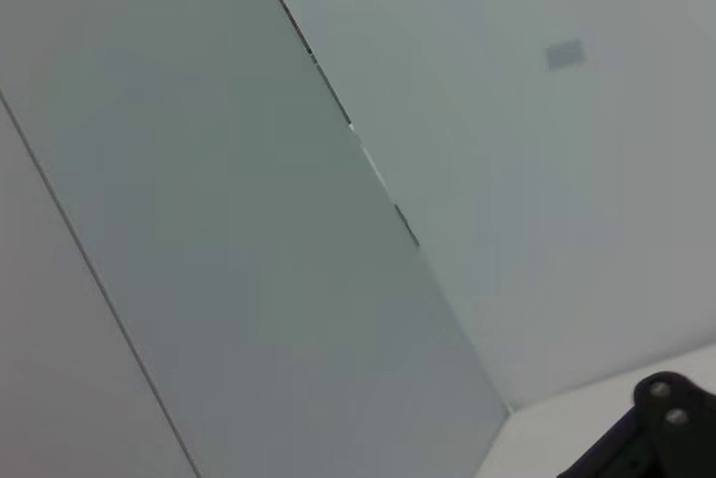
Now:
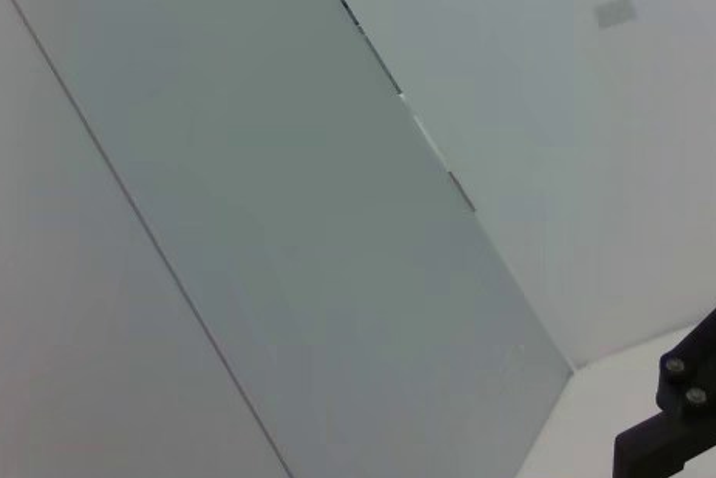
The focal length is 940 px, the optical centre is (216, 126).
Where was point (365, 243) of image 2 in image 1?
[309, 276]
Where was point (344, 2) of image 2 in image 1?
[298, 30]
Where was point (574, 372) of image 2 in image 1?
[511, 413]
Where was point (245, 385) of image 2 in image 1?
[178, 421]
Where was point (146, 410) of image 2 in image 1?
[72, 446]
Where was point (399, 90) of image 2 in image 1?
[349, 121]
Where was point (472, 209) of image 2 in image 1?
[417, 245]
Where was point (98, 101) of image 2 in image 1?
[39, 119]
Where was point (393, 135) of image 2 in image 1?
[342, 167]
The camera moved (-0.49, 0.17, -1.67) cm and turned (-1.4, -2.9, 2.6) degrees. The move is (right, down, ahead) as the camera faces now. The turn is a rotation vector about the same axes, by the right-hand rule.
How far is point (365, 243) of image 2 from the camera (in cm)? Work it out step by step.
Same point in image 1: (309, 276)
Lens distortion: small
Corrected for the turn = (309, 276) rotated by (1.4, 2.9, -2.6) degrees = (363, 248)
Shift in y = 248 − 243 = 5 px, too small to triangulate
Estimated depth ≈ 79.0 cm
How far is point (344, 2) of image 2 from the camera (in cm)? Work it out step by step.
Same point in image 1: (298, 30)
Lens distortion: small
Corrected for the turn = (298, 30) rotated by (1.4, 2.9, -2.6) degrees = (341, 1)
Shift in x = 341 − 344 = -3 px, too small to triangulate
Estimated depth ≈ 97.6 cm
